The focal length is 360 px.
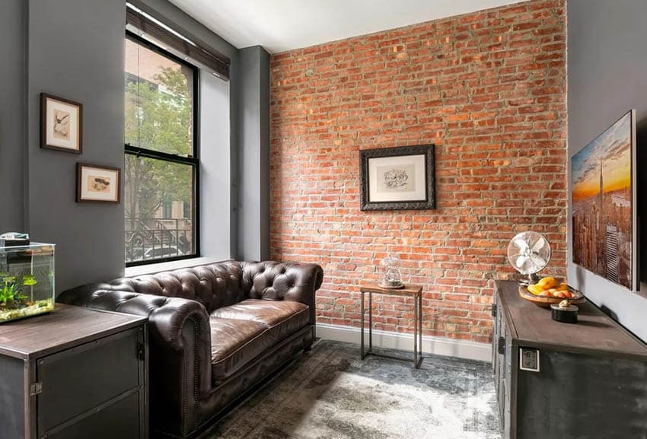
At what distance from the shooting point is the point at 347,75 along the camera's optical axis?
144 inches

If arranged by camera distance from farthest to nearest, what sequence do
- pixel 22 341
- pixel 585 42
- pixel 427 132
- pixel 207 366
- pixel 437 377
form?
pixel 427 132 > pixel 437 377 > pixel 585 42 > pixel 207 366 > pixel 22 341

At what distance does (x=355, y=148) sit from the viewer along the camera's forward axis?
3.64 metres

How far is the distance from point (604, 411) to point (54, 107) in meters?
3.13

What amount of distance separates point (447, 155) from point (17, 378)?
10.5 feet

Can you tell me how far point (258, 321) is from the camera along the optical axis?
2.63 m

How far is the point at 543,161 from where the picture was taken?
9.82 ft

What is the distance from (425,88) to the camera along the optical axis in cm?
336

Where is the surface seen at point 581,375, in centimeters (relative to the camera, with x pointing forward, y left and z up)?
(141, -100, -61)

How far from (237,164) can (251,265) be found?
113cm

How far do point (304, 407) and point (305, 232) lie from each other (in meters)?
1.85

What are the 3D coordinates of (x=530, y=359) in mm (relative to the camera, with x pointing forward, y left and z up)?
(1462, -834, -563)

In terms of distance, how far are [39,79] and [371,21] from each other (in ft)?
8.63

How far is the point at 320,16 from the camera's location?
128 inches

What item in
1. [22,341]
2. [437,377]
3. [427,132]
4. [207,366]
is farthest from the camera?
[427,132]

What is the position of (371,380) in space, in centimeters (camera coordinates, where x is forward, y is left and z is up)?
(277, -36, -123)

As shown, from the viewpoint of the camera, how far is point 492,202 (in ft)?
10.3

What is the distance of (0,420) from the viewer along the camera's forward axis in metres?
1.43

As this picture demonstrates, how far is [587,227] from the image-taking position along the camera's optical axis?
2051 mm

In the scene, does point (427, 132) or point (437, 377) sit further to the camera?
point (427, 132)

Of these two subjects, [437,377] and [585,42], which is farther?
[437,377]

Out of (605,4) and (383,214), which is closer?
(605,4)

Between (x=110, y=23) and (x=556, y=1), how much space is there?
3410 mm
